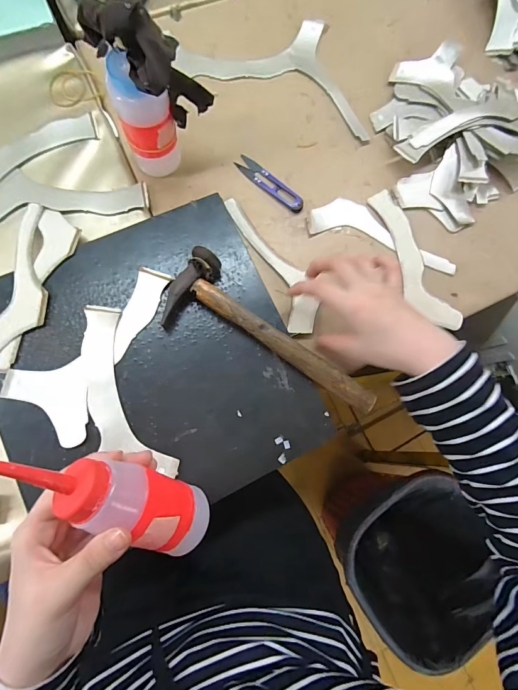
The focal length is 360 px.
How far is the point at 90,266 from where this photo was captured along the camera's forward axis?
14.86 inches

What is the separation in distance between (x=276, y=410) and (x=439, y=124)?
0.403 meters

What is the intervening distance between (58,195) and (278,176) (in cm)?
25.7

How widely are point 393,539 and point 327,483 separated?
0.216 metres

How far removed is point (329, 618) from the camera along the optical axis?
420 mm

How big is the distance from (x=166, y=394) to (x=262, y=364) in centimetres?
10.2

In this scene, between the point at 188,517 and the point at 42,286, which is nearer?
the point at 188,517

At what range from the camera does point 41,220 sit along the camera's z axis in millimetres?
392

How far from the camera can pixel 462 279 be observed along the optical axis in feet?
1.436

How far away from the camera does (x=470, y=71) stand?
19.43 inches

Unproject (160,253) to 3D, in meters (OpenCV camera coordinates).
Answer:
(-0.106, -0.099, 0.388)

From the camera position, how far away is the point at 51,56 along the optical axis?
0.431 metres

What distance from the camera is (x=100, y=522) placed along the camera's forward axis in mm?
217

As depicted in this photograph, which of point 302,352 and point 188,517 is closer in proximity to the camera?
point 188,517

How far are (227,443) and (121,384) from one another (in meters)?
0.122

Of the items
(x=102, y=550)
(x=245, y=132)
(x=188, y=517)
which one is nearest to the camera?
(x=102, y=550)

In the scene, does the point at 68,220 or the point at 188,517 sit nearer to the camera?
the point at 188,517

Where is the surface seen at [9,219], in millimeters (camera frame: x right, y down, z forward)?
(-274, -138, 394)

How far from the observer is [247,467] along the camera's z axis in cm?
35.6

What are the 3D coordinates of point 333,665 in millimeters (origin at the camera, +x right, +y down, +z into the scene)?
(77, 333, 373)

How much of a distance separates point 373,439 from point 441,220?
72.8 cm

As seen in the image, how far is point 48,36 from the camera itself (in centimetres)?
42.2

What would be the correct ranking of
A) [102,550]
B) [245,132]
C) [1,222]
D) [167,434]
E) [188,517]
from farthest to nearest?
[245,132]
[1,222]
[167,434]
[188,517]
[102,550]
